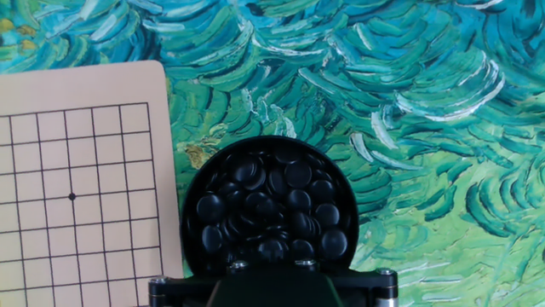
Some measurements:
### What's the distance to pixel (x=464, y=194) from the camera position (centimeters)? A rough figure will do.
Roughly 33 centimeters.

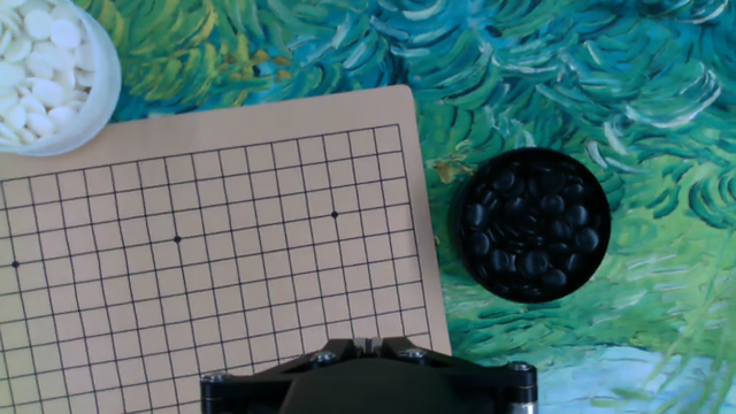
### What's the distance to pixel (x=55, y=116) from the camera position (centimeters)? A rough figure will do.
Roughly 40 centimeters.

